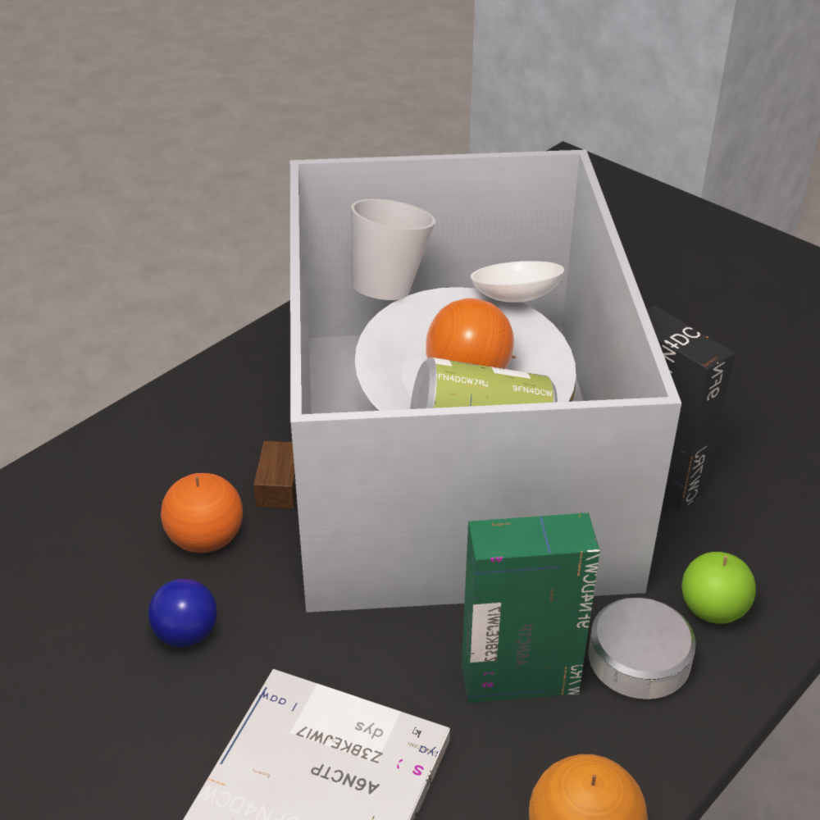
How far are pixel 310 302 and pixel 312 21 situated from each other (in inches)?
106.17

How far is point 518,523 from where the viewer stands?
919mm

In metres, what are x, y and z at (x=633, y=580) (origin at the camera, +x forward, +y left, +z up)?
(1.081, -0.196, -0.149)

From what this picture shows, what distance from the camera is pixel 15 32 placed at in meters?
3.740

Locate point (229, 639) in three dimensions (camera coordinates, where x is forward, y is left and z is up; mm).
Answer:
(1053, 154, -196)

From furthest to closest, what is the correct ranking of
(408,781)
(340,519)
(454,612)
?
(454,612), (340,519), (408,781)

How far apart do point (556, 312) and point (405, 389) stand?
0.305m

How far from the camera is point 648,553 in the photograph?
1060mm

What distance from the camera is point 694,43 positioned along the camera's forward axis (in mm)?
2229

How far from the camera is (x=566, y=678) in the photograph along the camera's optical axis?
994mm

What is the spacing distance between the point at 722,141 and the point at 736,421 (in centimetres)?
122.2

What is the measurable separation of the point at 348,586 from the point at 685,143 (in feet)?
5.113

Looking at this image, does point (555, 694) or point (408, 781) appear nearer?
point (408, 781)

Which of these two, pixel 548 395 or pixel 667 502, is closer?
pixel 548 395

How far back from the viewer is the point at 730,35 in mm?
2172

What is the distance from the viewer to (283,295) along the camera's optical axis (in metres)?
2.696

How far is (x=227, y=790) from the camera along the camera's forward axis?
92.2 cm
